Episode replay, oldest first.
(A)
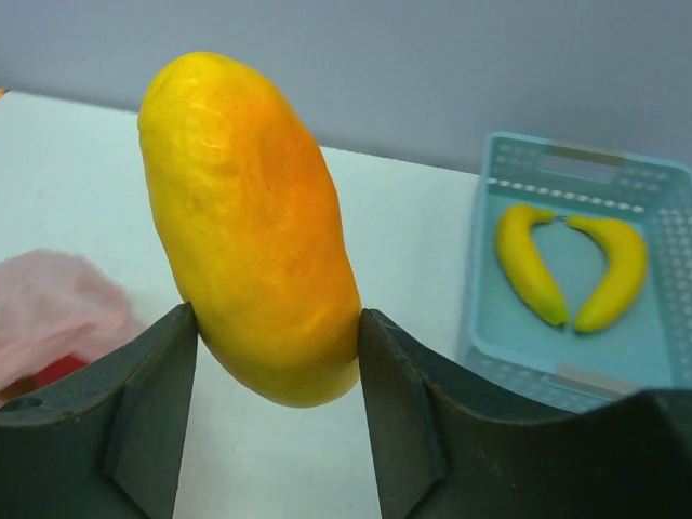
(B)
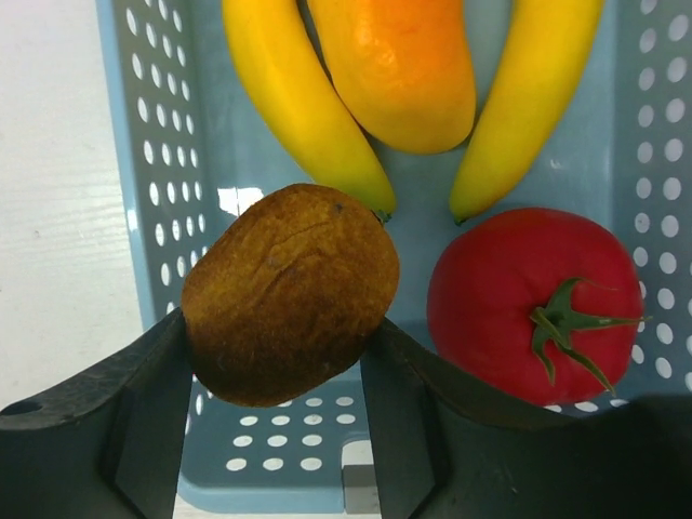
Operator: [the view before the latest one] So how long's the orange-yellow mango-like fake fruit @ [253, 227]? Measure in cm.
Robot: 11.0
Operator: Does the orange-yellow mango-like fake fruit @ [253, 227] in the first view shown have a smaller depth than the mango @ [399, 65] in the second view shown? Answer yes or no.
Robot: Yes
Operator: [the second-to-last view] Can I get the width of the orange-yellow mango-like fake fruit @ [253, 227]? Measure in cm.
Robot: 5.1
